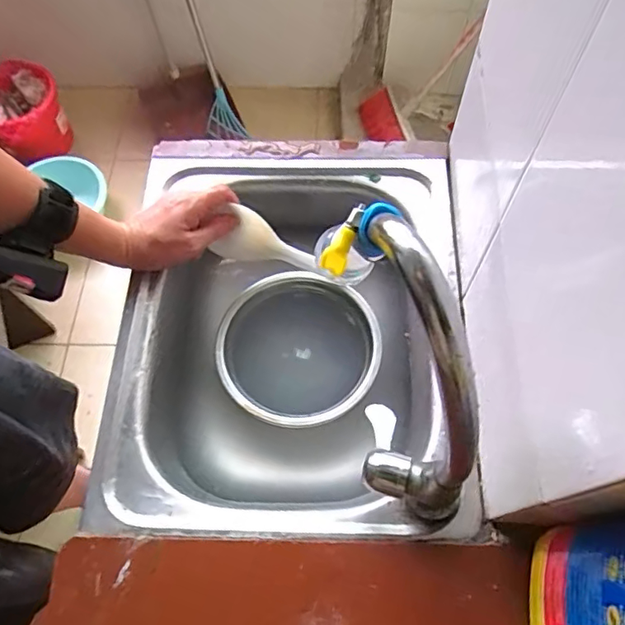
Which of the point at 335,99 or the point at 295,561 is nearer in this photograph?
the point at 295,561

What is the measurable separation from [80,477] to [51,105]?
109.6 centimetres

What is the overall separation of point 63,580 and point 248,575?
0.453 ft

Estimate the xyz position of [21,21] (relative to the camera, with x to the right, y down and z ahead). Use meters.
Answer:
(-0.859, -0.857, 1.573)

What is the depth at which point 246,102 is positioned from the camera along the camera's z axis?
6.229 ft

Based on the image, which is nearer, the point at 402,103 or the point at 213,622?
the point at 213,622

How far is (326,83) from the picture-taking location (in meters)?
1.691

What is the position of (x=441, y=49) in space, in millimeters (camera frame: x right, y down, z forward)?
(316, -646, 1309)

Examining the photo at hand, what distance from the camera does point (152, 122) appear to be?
63.95 inches

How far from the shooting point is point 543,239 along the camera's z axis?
594 mm

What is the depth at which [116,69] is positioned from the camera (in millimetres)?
1600

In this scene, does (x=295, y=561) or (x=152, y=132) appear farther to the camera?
(x=152, y=132)

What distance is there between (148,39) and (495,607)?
1.589 metres

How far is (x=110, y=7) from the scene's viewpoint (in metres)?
1.457

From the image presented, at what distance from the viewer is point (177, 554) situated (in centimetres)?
40.7

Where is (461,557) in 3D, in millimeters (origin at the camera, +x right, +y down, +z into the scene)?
(112, 185, 403)

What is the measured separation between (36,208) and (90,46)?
1.410 metres

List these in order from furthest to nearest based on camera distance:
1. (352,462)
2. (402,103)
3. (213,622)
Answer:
(402,103), (352,462), (213,622)

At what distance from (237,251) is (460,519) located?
1.106 feet

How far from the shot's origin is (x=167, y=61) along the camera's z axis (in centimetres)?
152.8

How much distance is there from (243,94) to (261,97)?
0.081 meters

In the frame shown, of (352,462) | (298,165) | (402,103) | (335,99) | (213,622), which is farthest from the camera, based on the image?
(335,99)

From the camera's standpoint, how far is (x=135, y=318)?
0.519 meters
